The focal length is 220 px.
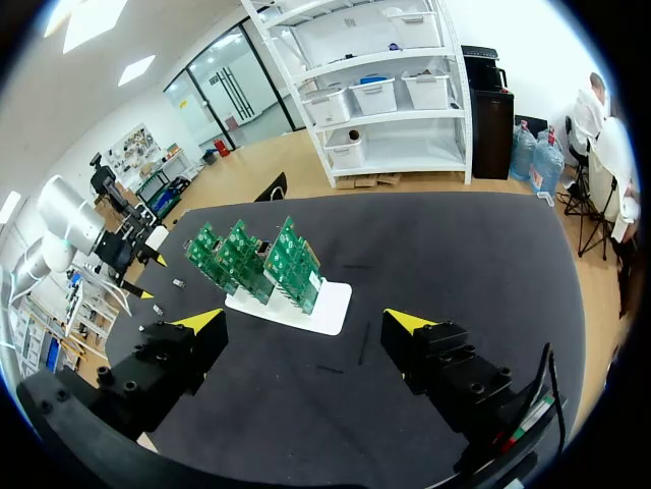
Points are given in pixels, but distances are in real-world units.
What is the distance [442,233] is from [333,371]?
0.26m

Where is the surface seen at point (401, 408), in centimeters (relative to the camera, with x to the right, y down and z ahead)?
(10.0, 19.0, 16.8)

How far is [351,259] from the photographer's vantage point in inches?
13.47

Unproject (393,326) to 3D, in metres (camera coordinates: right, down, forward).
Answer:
(0.038, 0.042, 0.090)

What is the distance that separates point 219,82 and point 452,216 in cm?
417.6

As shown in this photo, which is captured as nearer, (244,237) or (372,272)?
(244,237)

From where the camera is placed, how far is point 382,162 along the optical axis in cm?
150.3

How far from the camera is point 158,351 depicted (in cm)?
5.3

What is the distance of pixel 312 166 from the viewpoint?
7.134ft

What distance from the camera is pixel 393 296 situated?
0.27 metres

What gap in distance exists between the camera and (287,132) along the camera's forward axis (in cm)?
339.0

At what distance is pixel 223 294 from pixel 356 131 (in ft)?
4.47

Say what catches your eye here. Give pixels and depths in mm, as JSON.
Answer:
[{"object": "stand", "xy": [322, 310], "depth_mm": 295}]

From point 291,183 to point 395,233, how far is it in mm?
1858

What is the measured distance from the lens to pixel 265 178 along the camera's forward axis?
7.798 ft

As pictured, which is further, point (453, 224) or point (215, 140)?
point (215, 140)

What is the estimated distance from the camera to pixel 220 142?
376.2 cm

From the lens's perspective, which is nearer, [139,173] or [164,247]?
[164,247]
